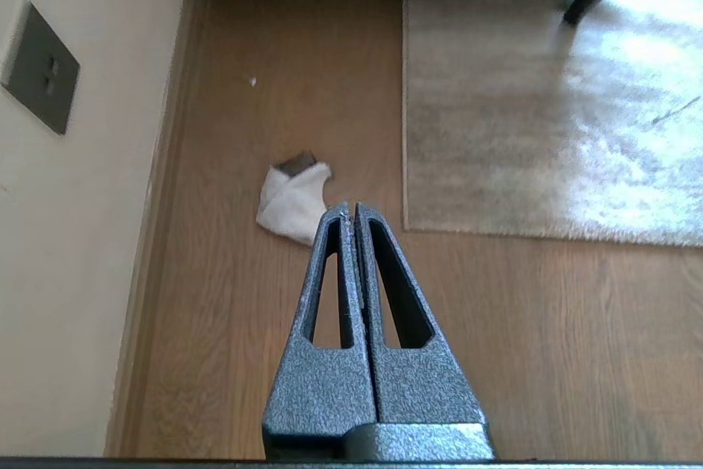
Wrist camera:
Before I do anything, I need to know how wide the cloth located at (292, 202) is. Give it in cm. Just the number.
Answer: 10.6
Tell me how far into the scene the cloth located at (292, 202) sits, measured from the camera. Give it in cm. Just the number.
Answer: 69.0
